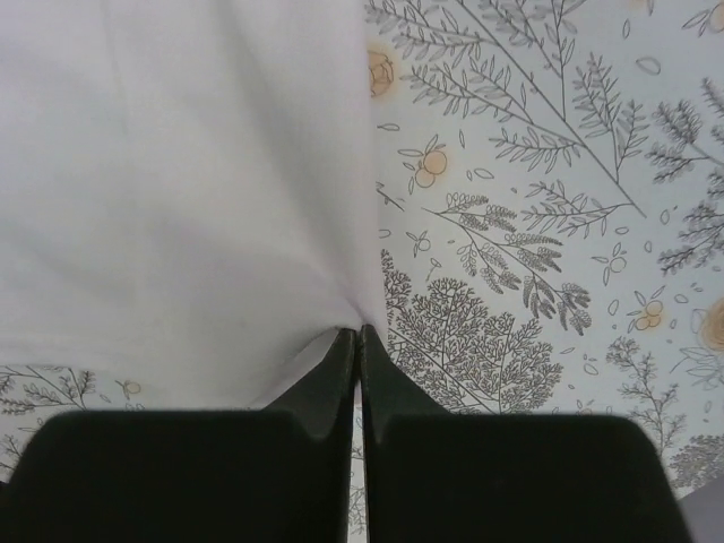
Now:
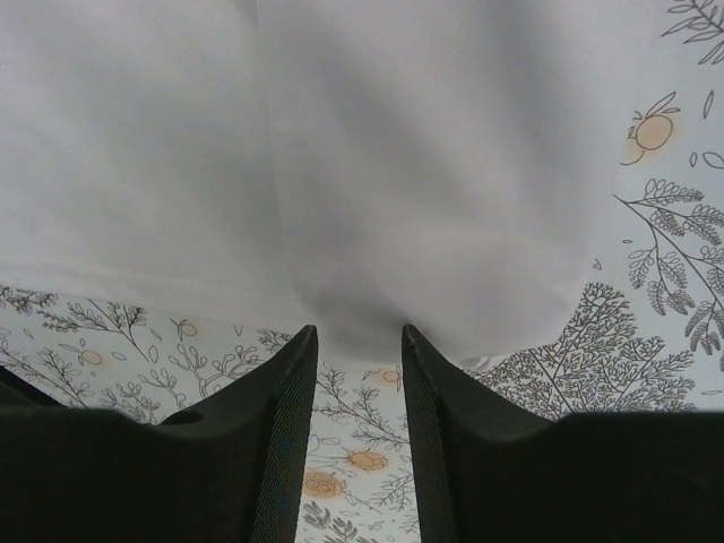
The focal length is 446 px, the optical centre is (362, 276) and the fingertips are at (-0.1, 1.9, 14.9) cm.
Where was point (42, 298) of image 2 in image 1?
[0, 385]
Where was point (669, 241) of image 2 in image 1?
[480, 236]
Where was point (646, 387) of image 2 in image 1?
[517, 357]
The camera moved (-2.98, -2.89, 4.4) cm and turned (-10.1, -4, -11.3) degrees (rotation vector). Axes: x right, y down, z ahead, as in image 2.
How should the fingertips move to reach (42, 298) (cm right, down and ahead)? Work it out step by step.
In image 1: (0, 385)
Lens distortion: small
Corrected for the turn = (0, 385) rotated by (10.1, 4, 11.3) degrees = (47, 237)
Parallax in y = 237 - 298 = -61 px
Pixels from centre = 237 - 276 = -39 px
Depth = (focal length * move down - pixels from centre * move ahead) / parallax = (446 * (-2.89) - (-39) * 4.4) / (-61) = (-1288.94 - (-171.6)) / (-61) = -1117.34 / (-61) = 18.3 cm
Right of the camera ≈ -13.3 cm
Down from the camera ≈ 0.9 cm
Offset = (right, down, depth) - fingertips = (-13.3, 0.9, 18.3) - (-0.1, 1.9, 14.9) = (-13.2, -1.0, 3.4) cm
Between the fingers? no
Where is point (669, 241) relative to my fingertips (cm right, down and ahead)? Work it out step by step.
In image 1: (480, 236)
Lens distortion: small
Corrected for the turn = (480, 236) rotated by (10.1, 4, 11.3) degrees = (532, 182)
Parallax in x = 532 - 669 = -137 px
Pixels from centre = 532 - 362 = 170 px
Depth = (focal length * move right - pixels from centre * move ahead) / parallax = (446 * (-2.98) - 170 * 4.4) / (-137) = (-1329.08 - 748) / (-137) = -2077.08 / (-137) = 15.2 cm
Right of the camera = (x - centre x) * depth / focal length = (669 - 362) * 15.2 / 446 = 10.5 cm
Down from the camera = (y - centre y) * depth / focal length = (241 - 276) * 15.2 / 446 = -1.2 cm
Offset = (right, down, depth) - fingertips = (10.5, -1.2, 15.2) - (-0.1, 1.9, 14.9) = (10.6, -3.1, 0.3) cm
Between the fingers? no
